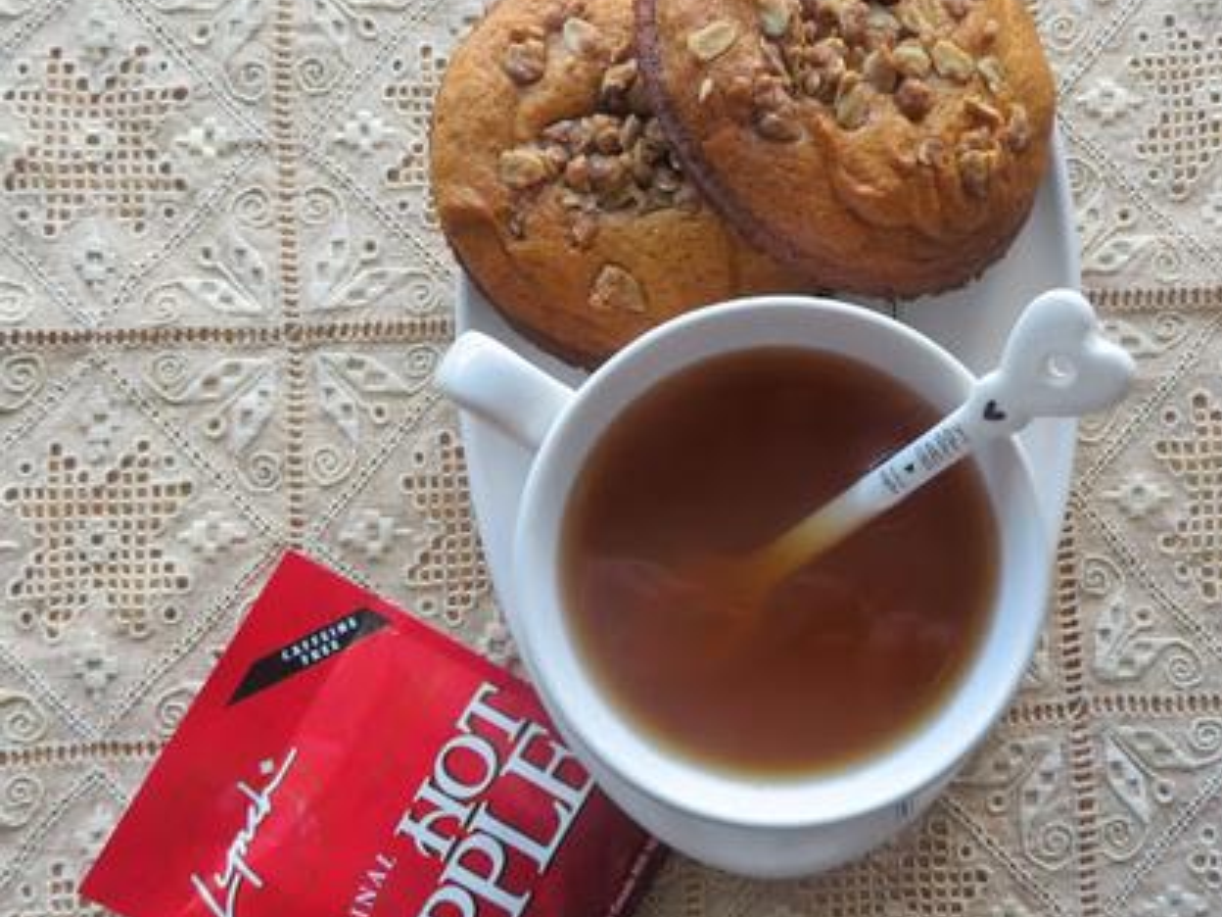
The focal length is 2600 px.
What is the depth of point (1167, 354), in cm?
65.8
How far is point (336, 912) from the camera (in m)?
0.624
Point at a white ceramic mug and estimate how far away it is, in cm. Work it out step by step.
Pixel: (638, 756)
Edges: (474, 333), (891, 833)
Apparent size = √((891 - 474)² + (833 - 333)²) = 651 px
True size ≈ 14.0 cm
Depth = focal length · true size / apparent size = 2600 · 14.0 / 651 = 55.9 cm
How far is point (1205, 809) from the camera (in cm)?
64.4
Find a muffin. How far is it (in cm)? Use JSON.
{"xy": [844, 74], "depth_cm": 56.4}
